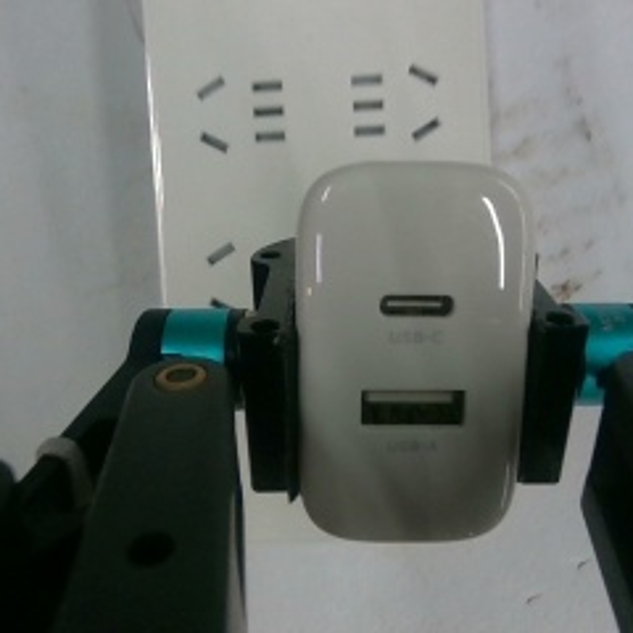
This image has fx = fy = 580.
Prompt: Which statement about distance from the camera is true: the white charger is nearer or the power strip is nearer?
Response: the white charger is nearer

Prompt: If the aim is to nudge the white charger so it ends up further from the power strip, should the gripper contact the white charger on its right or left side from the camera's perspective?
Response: left

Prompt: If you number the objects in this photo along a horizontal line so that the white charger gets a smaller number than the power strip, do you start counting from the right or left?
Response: right

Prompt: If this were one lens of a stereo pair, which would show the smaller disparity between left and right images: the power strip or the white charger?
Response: the power strip

